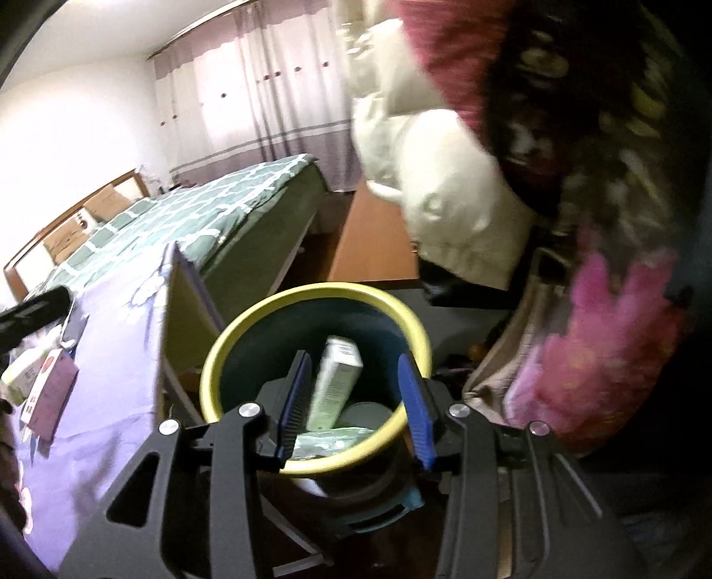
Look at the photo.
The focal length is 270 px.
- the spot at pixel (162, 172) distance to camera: 2600 mm
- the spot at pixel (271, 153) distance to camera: 2634 mm
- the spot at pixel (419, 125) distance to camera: 164 mm
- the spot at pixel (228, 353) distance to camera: 292 mm
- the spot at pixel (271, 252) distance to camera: 1234 mm
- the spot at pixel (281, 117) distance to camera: 2391 mm
